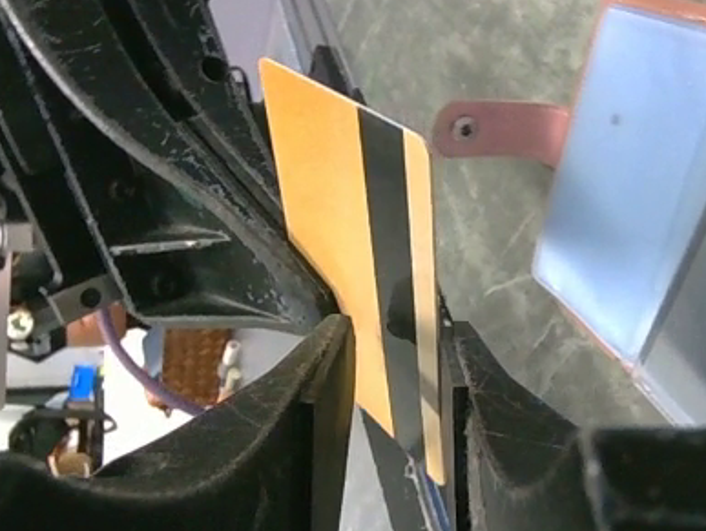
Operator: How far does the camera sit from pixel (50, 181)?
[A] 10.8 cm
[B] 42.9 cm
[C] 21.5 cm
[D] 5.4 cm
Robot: C
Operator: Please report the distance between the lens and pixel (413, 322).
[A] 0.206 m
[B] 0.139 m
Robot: B
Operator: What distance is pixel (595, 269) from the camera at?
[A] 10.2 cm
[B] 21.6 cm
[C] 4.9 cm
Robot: B
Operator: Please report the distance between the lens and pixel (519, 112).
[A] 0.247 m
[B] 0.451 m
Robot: A
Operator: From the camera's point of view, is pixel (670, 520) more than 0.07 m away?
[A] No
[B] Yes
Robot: A
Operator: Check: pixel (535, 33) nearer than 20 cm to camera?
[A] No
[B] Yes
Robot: A
